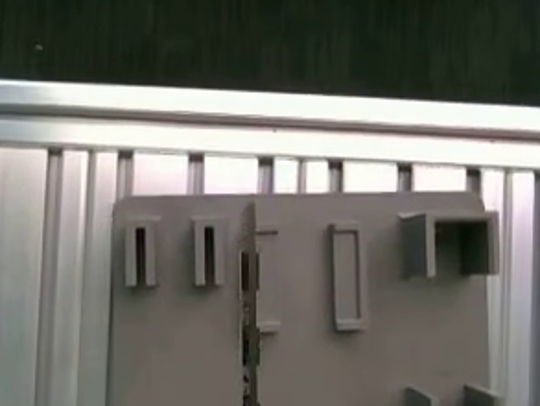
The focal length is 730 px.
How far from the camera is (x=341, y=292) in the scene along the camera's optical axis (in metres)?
0.399

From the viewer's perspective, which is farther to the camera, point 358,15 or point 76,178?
point 358,15

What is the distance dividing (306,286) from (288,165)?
0.227ft

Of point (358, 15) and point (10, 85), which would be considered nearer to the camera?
point (10, 85)

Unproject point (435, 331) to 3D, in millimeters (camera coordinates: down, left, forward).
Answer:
(71, -91, 411)

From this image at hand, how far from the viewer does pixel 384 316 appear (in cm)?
40.8

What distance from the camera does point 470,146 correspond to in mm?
432

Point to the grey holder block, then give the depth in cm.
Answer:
(373, 395), 40.3 cm

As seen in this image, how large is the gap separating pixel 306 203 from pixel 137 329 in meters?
0.116

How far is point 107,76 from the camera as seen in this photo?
121.4 cm

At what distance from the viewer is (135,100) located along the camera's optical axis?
0.409 meters

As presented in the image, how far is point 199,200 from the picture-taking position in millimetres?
402

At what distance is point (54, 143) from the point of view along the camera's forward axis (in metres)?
0.403

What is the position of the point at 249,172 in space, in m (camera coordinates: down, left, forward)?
(-0.017, 0.012, 0.414)

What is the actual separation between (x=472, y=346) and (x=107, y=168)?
22.5cm

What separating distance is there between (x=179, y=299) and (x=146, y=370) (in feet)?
0.139

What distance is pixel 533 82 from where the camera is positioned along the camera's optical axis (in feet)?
4.295
